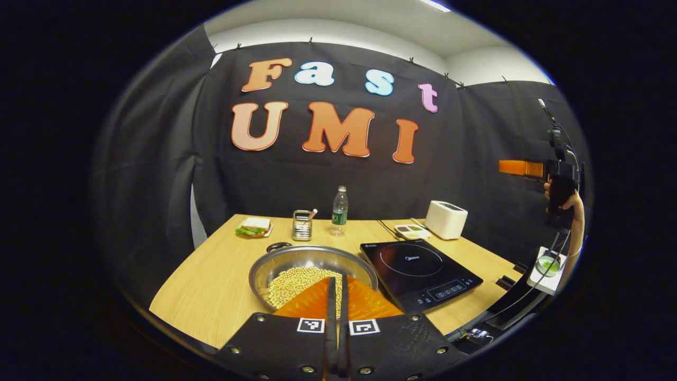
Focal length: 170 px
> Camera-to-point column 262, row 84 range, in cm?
68.0 cm.
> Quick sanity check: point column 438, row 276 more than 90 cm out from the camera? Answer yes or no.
No.
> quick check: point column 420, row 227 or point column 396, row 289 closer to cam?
Point column 396, row 289.
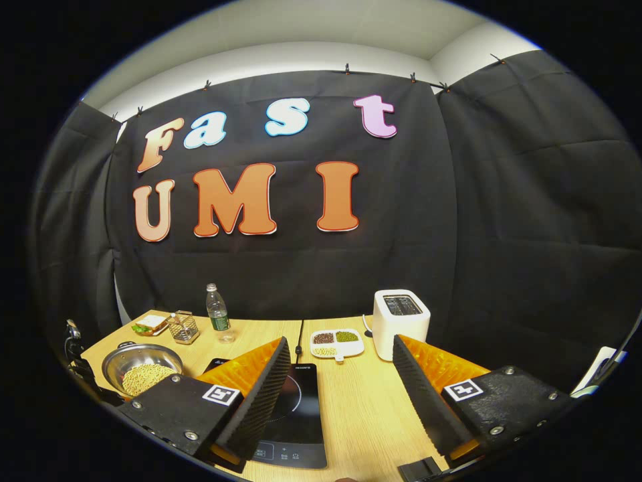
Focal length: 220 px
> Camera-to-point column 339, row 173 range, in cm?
80.8 cm.
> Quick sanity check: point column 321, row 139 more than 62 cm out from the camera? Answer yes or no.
Yes.
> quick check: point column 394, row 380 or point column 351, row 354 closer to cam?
Point column 394, row 380.
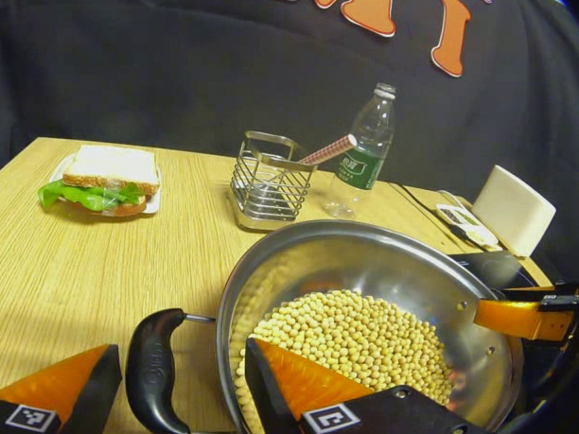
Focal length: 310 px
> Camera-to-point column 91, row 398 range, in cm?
7.6 cm.
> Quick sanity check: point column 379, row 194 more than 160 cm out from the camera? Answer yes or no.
No.
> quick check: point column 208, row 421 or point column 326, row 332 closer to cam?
Point column 208, row 421.
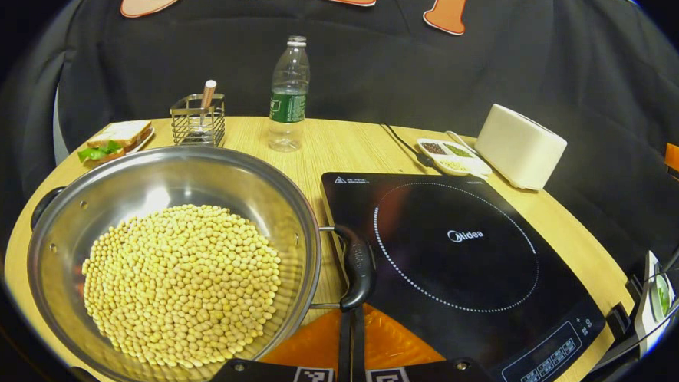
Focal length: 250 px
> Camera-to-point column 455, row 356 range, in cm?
12.0 cm.
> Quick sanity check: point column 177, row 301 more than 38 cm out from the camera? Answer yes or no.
No.
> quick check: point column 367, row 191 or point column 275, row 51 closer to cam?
Point column 367, row 191.
